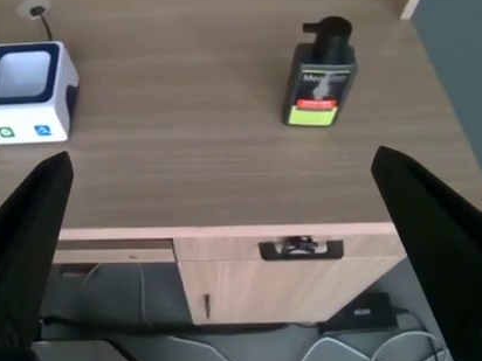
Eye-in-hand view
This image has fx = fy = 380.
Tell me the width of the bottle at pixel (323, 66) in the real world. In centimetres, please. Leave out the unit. 6.5
